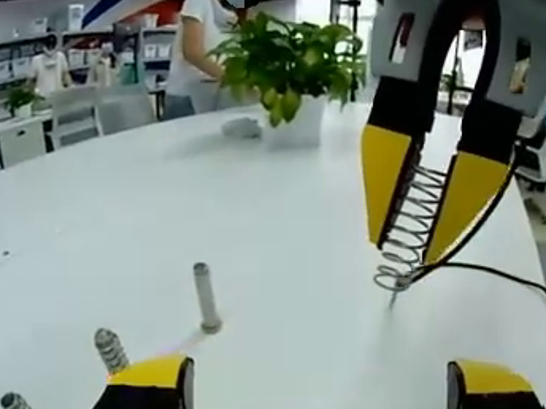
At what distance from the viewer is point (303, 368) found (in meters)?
0.211

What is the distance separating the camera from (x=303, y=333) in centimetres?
24.4

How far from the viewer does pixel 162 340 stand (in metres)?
0.238

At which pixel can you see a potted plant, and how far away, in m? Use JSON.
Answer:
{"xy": [288, 68], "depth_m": 0.689}

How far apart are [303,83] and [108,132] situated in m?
2.427

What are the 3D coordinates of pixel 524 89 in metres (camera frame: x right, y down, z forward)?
(0.092, -0.045, 0.094)

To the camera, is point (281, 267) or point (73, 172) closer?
point (281, 267)

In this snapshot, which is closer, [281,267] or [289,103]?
[281,267]

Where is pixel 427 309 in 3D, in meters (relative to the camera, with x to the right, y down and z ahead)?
(0.131, 0.092, 0.257)

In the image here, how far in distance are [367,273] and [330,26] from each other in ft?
1.926

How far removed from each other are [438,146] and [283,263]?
0.722 m

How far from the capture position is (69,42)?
441.3 cm

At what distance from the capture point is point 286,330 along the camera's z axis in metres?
0.248

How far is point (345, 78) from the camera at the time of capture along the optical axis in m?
0.729

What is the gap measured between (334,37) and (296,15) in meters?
5.770

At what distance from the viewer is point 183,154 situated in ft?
2.503

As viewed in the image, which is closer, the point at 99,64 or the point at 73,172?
the point at 73,172

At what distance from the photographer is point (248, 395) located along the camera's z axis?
0.629 ft
